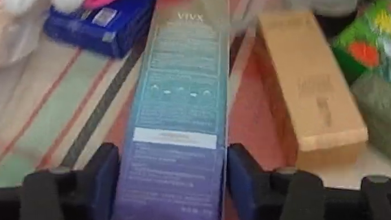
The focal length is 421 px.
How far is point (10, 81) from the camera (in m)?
0.224
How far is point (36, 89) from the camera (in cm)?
21.7
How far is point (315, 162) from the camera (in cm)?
16.0
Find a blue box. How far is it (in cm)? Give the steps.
Pixel: (178, 114)
Opposite edges: (130, 116), (226, 124)
Size in pixels = sqrt((226 - 130)^2 + (124 - 116)^2) = 96 px
Physical size: about 3.3 cm
Depth = focal length * physical size / size in pixels = 421 * 3.3 / 96 = 14.5 cm
